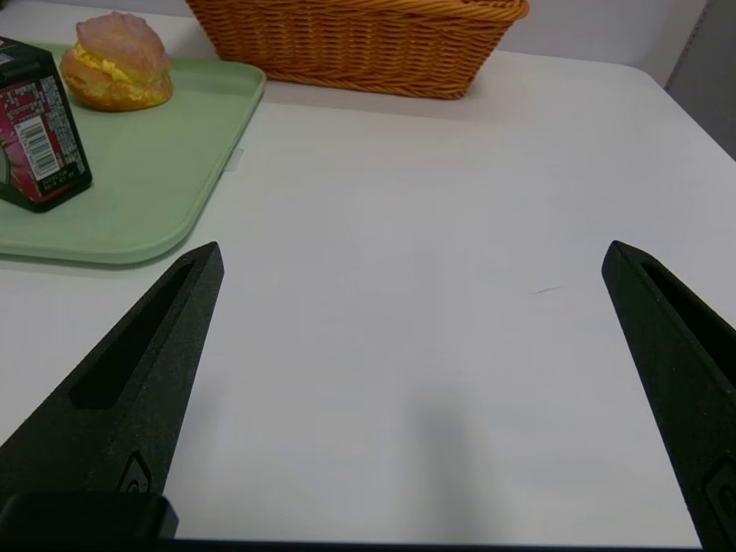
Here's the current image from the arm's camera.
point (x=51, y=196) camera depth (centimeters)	27.5
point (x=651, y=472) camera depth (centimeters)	19.2
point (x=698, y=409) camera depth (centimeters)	8.0
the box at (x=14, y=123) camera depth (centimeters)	24.2
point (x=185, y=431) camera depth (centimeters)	19.0
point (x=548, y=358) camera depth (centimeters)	23.1
